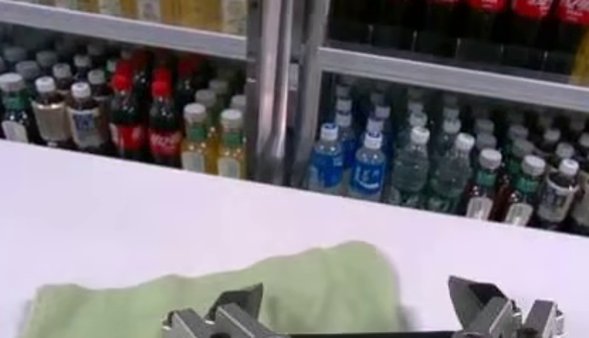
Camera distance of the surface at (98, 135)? 95 centimetres
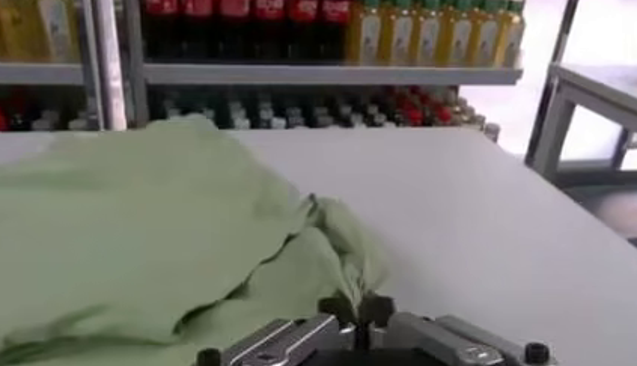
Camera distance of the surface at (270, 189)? 43 centimetres
